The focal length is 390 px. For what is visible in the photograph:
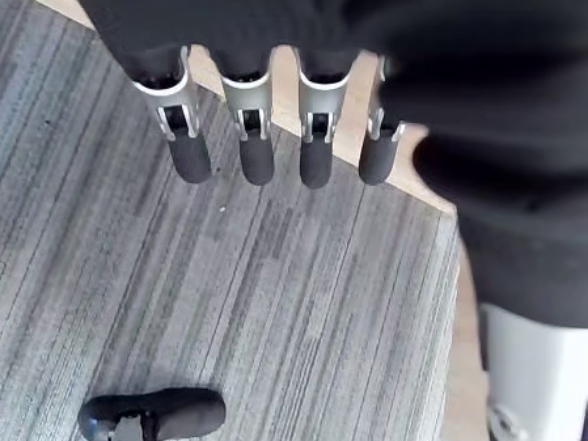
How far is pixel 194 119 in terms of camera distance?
0.14m

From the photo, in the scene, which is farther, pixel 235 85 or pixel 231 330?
pixel 231 330

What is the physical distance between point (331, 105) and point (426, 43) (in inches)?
4.29

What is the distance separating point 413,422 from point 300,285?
0.34 m

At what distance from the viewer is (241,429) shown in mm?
585

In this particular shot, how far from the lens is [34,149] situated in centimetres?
52.2

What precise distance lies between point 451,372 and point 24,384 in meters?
0.65

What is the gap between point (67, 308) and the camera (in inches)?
20.34

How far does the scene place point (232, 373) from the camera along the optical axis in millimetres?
588

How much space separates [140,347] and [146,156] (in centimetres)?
26.8

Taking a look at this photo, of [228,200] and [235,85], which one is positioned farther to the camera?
[228,200]

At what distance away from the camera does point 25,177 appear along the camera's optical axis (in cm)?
51.5

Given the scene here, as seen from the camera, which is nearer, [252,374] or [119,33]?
[119,33]

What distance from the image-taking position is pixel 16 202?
1.667ft

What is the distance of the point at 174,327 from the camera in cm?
56.4

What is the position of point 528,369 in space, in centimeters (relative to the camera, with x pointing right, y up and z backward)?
(3.2, -2.0, -5.1)

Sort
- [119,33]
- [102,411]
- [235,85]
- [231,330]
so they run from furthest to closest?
[231,330] > [102,411] > [235,85] > [119,33]

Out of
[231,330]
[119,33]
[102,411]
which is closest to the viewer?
[119,33]

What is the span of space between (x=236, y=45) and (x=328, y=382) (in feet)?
2.15

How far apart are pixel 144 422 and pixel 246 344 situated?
17.1 centimetres

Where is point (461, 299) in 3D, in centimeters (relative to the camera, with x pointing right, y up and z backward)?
(30.2, -14.1, -69.6)

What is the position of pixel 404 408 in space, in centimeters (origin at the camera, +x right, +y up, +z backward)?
(20.2, -34.6, -69.8)

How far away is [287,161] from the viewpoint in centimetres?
65.7
